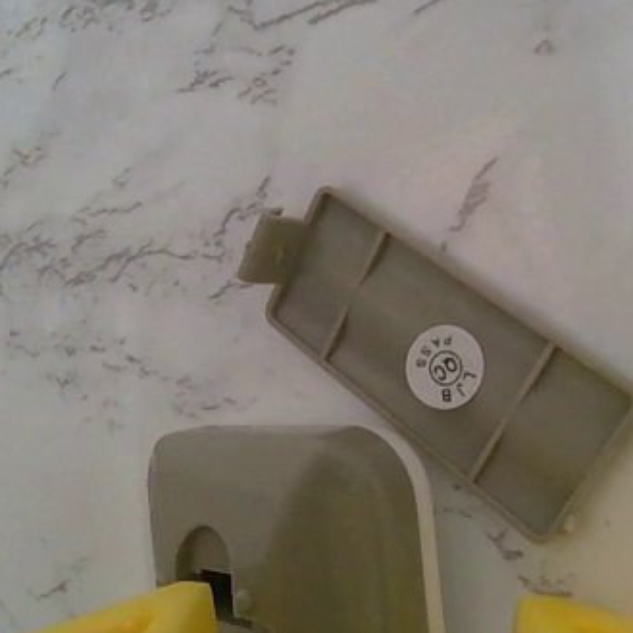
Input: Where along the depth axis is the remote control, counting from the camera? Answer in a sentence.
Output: Seen from the camera, the remote control lies at a depth of 3.6 inches.
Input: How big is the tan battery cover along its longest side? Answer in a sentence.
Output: The true length of the tan battery cover, not its pixel size, is 2.3 inches.
